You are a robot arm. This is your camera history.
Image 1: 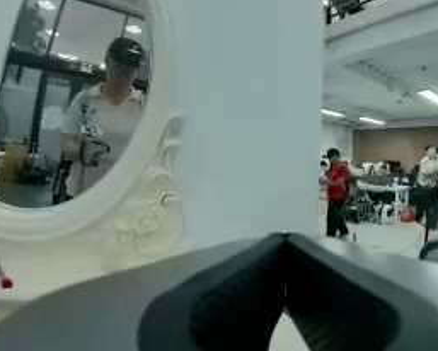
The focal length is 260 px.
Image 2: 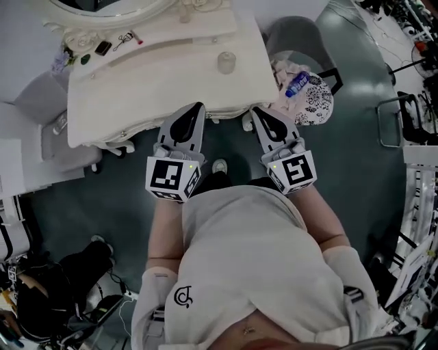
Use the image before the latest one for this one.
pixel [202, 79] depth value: 536mm
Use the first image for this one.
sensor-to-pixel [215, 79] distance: 554mm
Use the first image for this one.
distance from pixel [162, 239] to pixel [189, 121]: 238mm
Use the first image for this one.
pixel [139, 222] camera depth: 478mm
